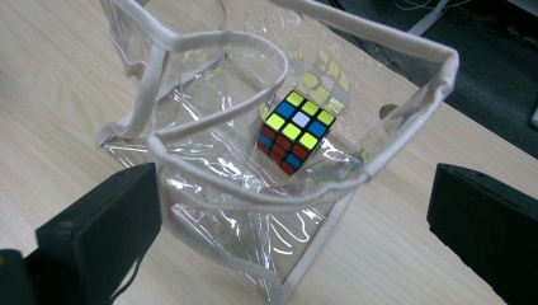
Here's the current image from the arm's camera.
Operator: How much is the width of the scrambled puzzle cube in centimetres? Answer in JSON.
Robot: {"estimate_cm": 7.5}
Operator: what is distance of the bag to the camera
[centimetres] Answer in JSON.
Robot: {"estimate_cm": 29.4}
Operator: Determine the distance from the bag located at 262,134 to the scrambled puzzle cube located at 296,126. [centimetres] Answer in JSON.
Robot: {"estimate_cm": 4.0}
